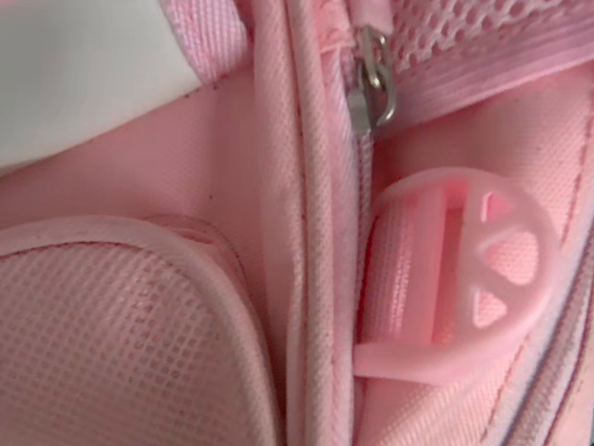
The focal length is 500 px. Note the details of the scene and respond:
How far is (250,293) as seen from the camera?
8.6cm

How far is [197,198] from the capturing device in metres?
0.093

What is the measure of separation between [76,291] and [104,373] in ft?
0.049

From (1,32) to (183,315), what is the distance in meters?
0.055

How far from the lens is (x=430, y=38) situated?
3.25 inches

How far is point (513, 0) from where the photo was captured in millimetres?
78

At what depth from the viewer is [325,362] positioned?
78 millimetres

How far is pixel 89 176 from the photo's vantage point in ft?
0.313

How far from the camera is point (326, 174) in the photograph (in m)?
0.076

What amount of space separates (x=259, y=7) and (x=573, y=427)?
0.109 metres

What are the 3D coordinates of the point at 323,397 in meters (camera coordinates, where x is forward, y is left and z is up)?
(0.078, -0.004, -0.026)

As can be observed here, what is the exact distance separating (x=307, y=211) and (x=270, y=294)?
0.049 feet

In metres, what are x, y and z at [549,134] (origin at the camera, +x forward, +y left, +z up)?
(0.082, -0.041, 0.013)

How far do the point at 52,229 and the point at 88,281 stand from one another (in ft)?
0.034

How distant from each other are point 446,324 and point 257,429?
0.118 ft

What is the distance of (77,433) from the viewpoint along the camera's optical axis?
0.295 ft

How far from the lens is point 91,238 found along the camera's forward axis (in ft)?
0.276

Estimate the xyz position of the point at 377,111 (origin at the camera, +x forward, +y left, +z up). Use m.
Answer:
(0.083, -0.013, 0.017)
